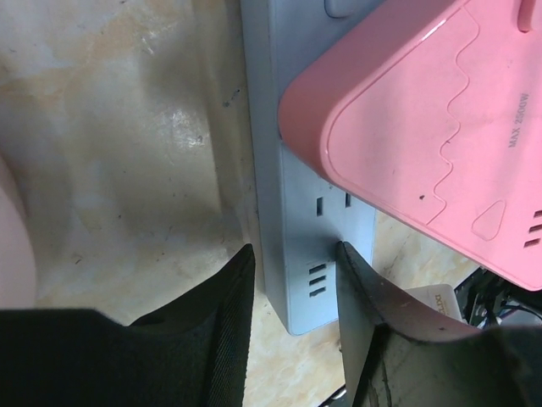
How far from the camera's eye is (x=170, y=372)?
0.171ft

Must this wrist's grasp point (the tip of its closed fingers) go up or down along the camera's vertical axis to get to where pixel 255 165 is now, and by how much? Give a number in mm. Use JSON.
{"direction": "up", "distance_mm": 34}

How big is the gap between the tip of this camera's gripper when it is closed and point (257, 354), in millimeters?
78

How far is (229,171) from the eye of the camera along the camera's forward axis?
14.0 cm

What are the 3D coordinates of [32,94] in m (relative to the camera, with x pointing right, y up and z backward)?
(-0.060, 0.028, -0.096)

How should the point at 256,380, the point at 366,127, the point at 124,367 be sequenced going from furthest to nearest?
the point at 256,380 > the point at 366,127 > the point at 124,367

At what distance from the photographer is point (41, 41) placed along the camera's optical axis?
0.093 m

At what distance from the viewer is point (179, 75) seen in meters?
0.116

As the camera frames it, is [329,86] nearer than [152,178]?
Yes

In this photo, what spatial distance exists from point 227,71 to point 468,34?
74 mm

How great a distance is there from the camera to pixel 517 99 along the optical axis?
9.7 cm

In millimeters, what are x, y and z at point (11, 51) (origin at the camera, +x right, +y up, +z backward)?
(-62, 36, -91)

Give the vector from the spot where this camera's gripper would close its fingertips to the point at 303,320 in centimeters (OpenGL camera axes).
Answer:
(0.3, -3.1, -0.7)

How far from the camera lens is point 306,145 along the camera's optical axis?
9.5 cm

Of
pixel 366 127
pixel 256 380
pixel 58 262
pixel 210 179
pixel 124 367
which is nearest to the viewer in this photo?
pixel 124 367

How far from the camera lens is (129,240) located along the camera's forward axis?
12.7 cm

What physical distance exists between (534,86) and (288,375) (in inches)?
7.66

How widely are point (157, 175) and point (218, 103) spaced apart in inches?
1.26

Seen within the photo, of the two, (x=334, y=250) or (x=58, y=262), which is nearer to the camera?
(x=58, y=262)

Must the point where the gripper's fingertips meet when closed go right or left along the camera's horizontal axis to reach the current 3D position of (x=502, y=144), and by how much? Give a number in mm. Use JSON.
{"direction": "right", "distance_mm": 58}

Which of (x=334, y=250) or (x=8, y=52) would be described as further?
(x=334, y=250)

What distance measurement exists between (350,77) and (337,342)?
0.199 meters

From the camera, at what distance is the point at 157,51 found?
0.359ft

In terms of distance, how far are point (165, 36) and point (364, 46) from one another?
58 mm

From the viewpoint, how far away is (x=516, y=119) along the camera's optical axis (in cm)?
10.1

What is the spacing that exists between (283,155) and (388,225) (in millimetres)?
133

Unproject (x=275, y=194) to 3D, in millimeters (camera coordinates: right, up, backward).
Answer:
(2, 3, -125)
